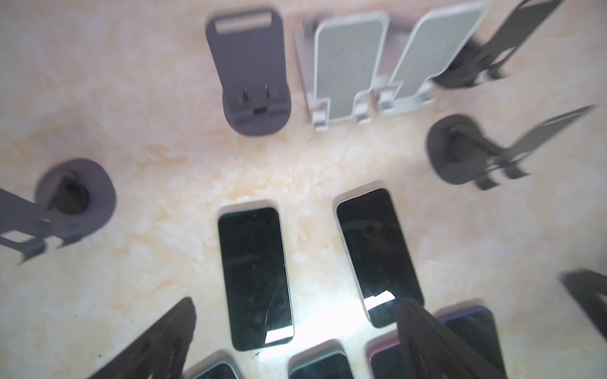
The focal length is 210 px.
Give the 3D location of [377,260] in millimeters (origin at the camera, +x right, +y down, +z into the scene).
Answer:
(97, 80, 253)

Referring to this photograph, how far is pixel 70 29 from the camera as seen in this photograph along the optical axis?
25.0 centimetres

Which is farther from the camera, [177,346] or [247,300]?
[247,300]

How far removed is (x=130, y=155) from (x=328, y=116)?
0.767ft

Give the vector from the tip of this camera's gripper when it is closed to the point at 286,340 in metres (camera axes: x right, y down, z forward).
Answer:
(-0.011, 0.115, 0.151)

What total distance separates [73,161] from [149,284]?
6.17 inches

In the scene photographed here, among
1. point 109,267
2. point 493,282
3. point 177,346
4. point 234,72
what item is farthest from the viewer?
point 493,282

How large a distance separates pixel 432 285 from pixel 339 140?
0.668ft

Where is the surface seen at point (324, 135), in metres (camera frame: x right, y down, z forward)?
(0.035, -0.062, 0.265)

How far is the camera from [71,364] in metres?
0.23

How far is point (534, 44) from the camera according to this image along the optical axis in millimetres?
290

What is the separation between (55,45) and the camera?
0.25m

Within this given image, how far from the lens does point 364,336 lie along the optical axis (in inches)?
10.00

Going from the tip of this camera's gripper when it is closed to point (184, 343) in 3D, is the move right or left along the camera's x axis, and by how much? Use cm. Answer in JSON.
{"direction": "left", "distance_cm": 4.5}

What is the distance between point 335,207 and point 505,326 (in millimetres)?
255

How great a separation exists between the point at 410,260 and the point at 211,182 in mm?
254

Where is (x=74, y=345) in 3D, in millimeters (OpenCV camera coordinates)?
(-243, 160, 231)

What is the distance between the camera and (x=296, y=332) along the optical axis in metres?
0.25

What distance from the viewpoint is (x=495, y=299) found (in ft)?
0.87

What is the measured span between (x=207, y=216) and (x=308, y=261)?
0.428 feet

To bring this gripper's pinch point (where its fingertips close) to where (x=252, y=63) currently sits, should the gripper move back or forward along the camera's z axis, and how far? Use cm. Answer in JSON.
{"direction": "forward", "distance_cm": 8.2}

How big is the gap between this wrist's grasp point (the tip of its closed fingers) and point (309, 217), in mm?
165

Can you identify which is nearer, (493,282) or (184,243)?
(184,243)

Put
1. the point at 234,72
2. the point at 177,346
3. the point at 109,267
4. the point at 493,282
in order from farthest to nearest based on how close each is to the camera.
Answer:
the point at 493,282, the point at 109,267, the point at 234,72, the point at 177,346

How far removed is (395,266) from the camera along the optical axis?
25.4 cm

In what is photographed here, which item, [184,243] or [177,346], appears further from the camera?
[184,243]

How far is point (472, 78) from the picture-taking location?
0.837 feet
